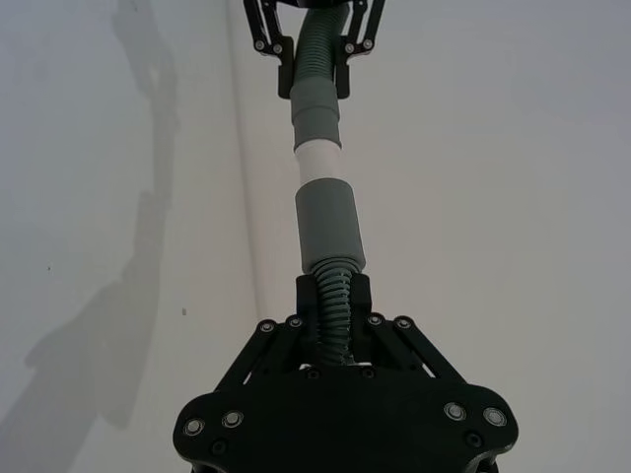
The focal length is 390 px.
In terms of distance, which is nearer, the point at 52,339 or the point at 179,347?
the point at 52,339

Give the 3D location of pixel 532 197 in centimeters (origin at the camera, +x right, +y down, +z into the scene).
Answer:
(24.2, -4.4, 43.3)

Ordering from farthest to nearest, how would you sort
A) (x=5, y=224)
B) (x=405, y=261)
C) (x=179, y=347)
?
(x=405, y=261)
(x=179, y=347)
(x=5, y=224)

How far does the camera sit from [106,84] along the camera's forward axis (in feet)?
0.73

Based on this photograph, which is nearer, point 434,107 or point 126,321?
point 126,321

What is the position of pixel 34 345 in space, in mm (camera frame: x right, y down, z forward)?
(-117, 45, 158)

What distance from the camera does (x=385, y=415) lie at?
10.1 cm

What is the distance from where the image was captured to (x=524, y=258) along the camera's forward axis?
41.7 cm

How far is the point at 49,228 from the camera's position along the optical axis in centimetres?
17.3

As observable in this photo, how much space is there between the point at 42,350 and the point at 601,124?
1.843ft

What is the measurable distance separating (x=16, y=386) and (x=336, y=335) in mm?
127

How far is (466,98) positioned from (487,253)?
7.47 inches

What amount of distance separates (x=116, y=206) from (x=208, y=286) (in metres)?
0.09

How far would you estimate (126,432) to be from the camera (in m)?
0.19

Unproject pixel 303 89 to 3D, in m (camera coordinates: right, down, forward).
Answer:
(-0.007, -0.072, 0.189)

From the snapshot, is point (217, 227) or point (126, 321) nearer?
point (126, 321)

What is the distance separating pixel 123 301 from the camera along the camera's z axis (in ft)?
0.68

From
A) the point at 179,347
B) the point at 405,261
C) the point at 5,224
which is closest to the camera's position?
the point at 5,224

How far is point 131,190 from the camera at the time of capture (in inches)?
8.85

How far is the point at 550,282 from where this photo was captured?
411 millimetres

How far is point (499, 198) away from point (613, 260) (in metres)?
0.14

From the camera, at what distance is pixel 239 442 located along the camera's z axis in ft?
0.31

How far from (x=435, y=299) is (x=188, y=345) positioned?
26.3 centimetres
